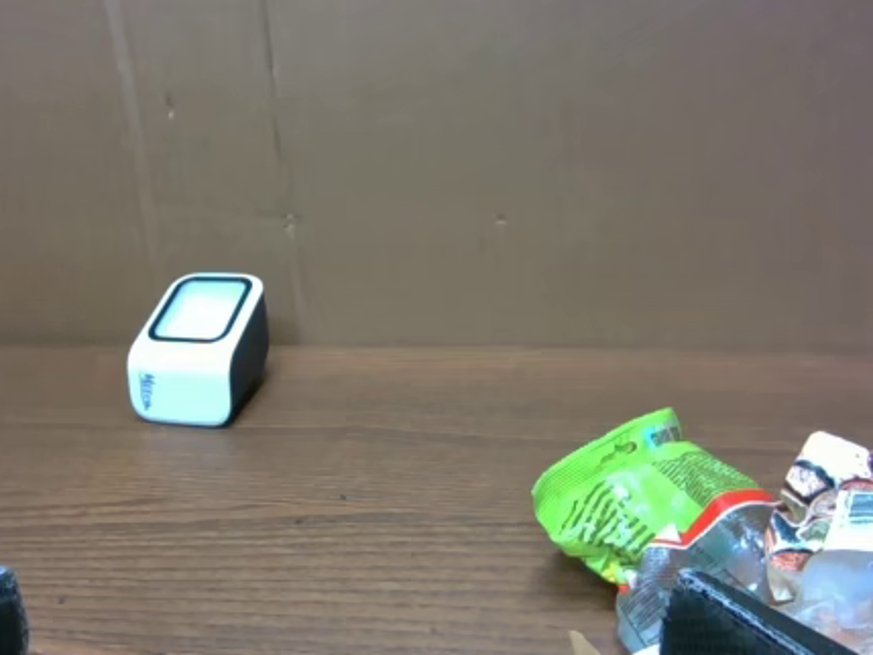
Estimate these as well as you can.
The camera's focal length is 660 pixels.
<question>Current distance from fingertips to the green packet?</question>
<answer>approximately 29.1 centimetres</answer>
